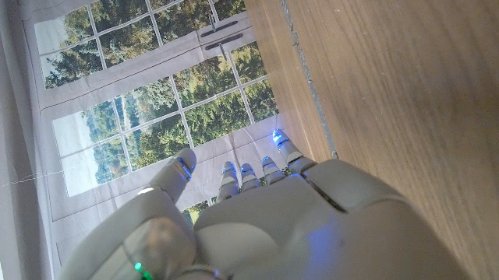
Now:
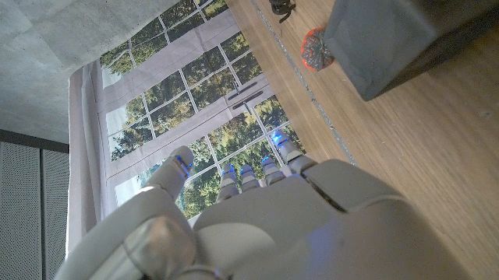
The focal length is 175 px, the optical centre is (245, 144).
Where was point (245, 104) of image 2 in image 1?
[220, 46]
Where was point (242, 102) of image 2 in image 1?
[218, 43]
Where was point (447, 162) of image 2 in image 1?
[433, 122]
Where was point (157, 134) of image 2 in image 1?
[109, 65]
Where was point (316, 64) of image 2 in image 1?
out of view
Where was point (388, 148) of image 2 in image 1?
[367, 105]
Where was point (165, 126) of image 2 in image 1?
[119, 56]
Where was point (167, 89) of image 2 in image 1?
[123, 6]
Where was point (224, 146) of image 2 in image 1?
[192, 92]
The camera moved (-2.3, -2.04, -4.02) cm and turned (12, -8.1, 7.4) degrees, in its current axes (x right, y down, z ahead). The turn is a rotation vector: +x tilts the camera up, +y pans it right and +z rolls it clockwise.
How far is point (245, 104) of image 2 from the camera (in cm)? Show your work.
In image 1: (220, 46)
Lens distortion: small, but non-square pixels can throw off triangulation
Estimated depth ≈ 64.3 cm
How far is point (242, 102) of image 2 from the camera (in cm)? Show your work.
In image 1: (218, 43)
Lens distortion: small, but non-square pixels can throw off triangulation
Estimated depth ≈ 64.8 cm
